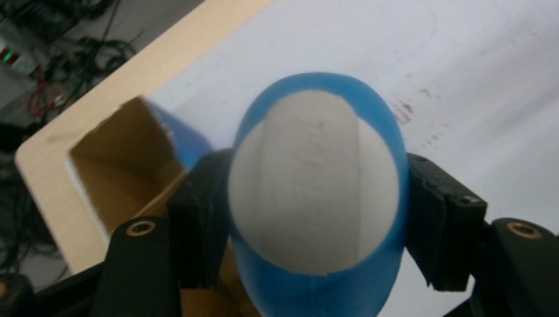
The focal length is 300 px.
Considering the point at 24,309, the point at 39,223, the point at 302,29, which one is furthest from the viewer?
the point at 39,223

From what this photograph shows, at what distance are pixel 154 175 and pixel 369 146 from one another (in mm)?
426

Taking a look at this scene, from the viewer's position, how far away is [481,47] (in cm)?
41.3

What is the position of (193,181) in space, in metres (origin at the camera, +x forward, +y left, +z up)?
(0.083, 0.024, -0.006)

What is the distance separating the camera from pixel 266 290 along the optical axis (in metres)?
0.08

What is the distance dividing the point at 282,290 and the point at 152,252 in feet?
0.12

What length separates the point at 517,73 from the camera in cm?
40.1

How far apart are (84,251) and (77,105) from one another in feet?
0.83

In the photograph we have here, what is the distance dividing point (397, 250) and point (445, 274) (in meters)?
0.01

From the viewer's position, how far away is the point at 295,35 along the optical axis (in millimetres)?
461

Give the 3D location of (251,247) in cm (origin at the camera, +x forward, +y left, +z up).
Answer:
(7.6, 0.7, -2.3)

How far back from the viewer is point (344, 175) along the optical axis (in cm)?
7.1

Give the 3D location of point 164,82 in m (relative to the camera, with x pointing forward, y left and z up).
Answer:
(0.501, 0.192, 0.127)

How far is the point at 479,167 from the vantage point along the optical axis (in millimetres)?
390

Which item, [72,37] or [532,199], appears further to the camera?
[72,37]

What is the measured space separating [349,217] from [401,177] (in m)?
0.02

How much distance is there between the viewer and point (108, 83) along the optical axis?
52.5 centimetres

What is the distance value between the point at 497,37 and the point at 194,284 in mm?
509

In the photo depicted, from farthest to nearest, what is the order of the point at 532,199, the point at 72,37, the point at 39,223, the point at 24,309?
the point at 72,37
the point at 39,223
the point at 532,199
the point at 24,309

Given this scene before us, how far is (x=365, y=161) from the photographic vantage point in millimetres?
73

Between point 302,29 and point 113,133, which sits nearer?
point 113,133

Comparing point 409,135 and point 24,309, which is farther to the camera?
point 409,135

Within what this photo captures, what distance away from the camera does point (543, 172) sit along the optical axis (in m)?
0.38
